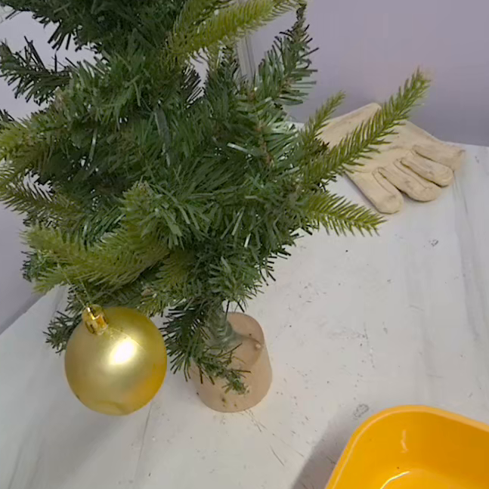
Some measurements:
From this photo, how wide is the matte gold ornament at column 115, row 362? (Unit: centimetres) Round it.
5 cm.

